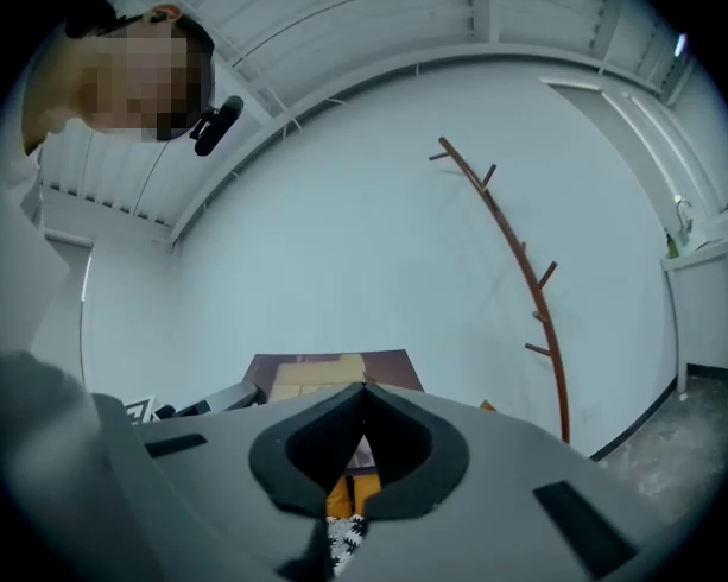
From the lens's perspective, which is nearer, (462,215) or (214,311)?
(462,215)

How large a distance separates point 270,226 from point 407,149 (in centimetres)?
88.6

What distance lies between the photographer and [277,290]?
89.9 cm

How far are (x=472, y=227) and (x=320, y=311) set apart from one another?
0.728 m

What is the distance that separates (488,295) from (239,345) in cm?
132.3

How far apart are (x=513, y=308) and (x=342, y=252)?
721 mm

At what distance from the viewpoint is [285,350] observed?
2.738 ft

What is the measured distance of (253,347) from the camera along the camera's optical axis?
913 millimetres

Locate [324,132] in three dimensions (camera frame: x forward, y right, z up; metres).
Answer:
(0.957, -0.267, 1.068)

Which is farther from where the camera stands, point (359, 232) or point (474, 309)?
point (359, 232)

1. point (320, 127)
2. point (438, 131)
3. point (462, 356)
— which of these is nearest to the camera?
point (462, 356)

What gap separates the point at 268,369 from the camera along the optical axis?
24.9 cm

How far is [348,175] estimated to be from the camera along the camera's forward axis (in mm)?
840

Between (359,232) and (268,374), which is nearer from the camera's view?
(268,374)

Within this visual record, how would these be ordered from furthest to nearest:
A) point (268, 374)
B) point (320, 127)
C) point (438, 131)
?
point (320, 127)
point (438, 131)
point (268, 374)

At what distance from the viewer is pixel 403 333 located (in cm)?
65.4

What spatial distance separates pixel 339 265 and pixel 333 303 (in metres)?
0.171

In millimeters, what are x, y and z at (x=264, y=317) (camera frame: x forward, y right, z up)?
(910, -551, -148)

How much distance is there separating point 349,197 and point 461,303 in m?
0.692

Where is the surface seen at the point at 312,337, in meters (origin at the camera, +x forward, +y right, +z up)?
(0.789, -0.234, -0.215)

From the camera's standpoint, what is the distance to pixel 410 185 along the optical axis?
717 mm

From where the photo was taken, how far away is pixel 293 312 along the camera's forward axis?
0.843m

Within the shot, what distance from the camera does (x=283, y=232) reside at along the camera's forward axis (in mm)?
940
